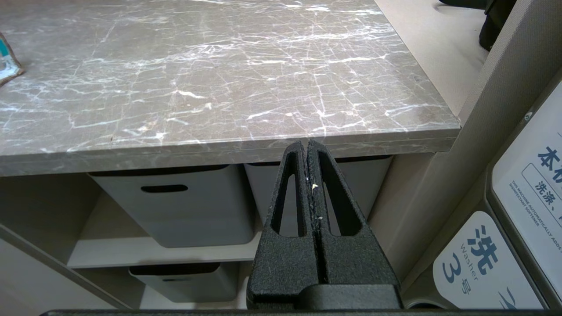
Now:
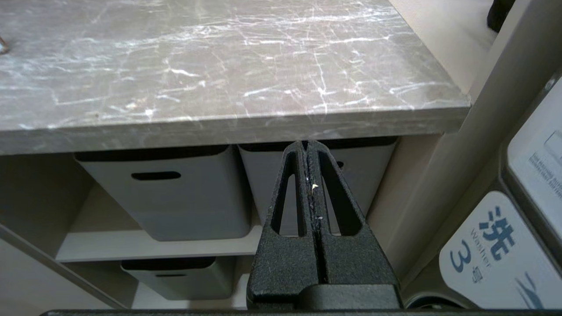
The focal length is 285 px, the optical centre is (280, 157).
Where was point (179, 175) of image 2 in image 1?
[186, 188]
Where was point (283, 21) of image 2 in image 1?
[284, 39]
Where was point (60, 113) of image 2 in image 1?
[77, 136]
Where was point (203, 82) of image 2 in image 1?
[209, 105]
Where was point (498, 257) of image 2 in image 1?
[483, 272]
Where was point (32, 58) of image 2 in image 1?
[47, 80]
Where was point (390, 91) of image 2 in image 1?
[386, 113]
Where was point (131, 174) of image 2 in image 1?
[141, 187]
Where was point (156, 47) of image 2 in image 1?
[163, 68]
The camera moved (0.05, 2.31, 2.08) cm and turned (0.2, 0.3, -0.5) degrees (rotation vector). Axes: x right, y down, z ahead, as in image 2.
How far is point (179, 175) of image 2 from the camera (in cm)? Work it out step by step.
In image 1: (186, 188)
Lens distortion: small
With the camera's turn undone = (186, 188) rotated by (-0.2, -0.3, 0.5) degrees = (184, 188)
Disparity in y = 188 − 175 = 13 px
Pixels from centre = 188 − 157 = 31 px
Depth = (focal length × move down − pixels from centre × move ahead) ÷ disparity = (285 × 2.31 − 31 × 2.08) ÷ 13 = (658.35 − 64.48) ÷ 13 = 593.87 ÷ 13 = 45.7 cm
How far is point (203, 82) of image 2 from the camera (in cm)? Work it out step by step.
In image 1: (209, 105)
Lens distortion: small
With the camera's turn undone = (209, 105) rotated by (-0.2, -0.3, 0.5) degrees = (208, 105)
Disparity in y = 105 − 82 = 23 px
Pixels from centre = 105 − 157 = -52 px
Depth = (focal length × move down − pixels from centre × move ahead) ÷ disparity = (285 × 2.31 − (-52) × 2.08) ÷ 23 = (658.35 − (-108.16)) ÷ 23 = 766.51 ÷ 23 = 33.3 cm
